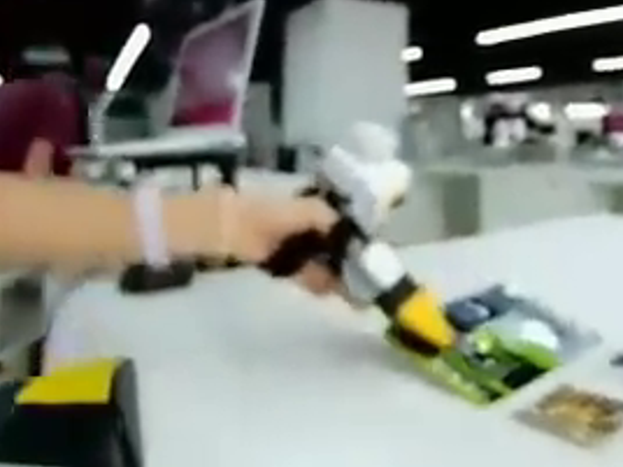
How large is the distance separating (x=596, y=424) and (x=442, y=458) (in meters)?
0.099

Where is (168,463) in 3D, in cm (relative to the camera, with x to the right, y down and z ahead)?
(-8.7, 13.3, 25.5)

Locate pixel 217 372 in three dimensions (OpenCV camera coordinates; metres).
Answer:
(-0.077, 0.111, 0.378)

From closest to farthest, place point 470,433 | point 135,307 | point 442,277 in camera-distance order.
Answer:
point 470,433
point 135,307
point 442,277

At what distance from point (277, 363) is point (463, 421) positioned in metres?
0.162

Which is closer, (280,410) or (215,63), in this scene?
(280,410)

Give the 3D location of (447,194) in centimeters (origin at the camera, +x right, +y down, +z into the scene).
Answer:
(101.8, -29.1, 360.8)

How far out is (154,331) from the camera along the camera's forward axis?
464mm

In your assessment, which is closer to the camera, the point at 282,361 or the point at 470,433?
the point at 470,433

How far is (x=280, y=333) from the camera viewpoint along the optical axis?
466mm

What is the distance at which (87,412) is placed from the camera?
92 mm

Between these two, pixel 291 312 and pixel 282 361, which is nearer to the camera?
pixel 282 361

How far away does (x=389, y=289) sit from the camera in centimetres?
38.8

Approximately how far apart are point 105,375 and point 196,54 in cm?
98.0

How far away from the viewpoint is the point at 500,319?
1.370 ft

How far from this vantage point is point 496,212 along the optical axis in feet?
9.651

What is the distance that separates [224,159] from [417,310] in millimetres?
616

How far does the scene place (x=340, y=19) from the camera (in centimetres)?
436.8

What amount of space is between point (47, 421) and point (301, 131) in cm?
474.1

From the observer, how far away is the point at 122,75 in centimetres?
449.3

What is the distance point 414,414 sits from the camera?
306 mm

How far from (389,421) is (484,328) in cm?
14.9

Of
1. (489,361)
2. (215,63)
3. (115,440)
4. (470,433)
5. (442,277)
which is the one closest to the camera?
(115,440)
